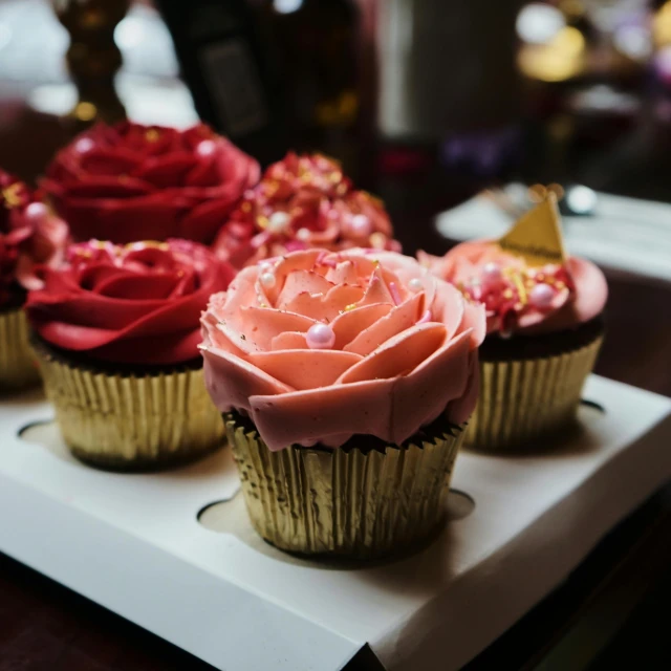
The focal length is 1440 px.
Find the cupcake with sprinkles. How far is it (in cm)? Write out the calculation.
Location: (527, 329)
Edge pixels: (527, 214), (529, 449)
Size in the image = sqrt((529 - 527)^2 + (449 - 214)^2) = 235 px
Physical size: about 7.7 cm
Distance from the camera = focal length * physical size / size in the image = 1440 * 7.7 / 235 = 47.2 cm
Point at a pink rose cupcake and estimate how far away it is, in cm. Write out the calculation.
Location: (343, 396)
Edge pixels: (328, 252), (355, 556)
Size in the image = sqrt((355 - 328)^2 + (556 - 252)^2) = 305 px
Physical size: about 8.6 cm
Distance from the camera = focal length * physical size / size in the image = 1440 * 8.6 / 305 = 40.6 cm
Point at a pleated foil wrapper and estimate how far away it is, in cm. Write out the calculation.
Location: (344, 494)
Edge pixels: (243, 490), (442, 496)
Size in the image = sqrt((442 - 243)^2 + (496 - 490)^2) = 199 px
Physical size: about 5.8 cm
Distance from the camera = focal length * physical size / size in the image = 1440 * 5.8 / 199 = 42.0 cm
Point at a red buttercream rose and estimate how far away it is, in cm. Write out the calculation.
Location: (149, 184)
Edge pixels: (42, 186), (258, 177)
Size in the image = sqrt((258 - 42)^2 + (186 - 177)^2) = 216 px
Physical size: about 7.7 cm
Distance from the camera = focal length * physical size / size in the image = 1440 * 7.7 / 216 = 51.3 cm
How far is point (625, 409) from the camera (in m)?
0.50
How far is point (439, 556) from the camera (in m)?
0.42
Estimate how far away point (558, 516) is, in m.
0.44
